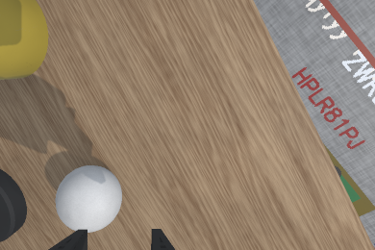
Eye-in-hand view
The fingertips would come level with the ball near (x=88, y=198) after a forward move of 0.06m.
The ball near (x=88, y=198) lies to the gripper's left.
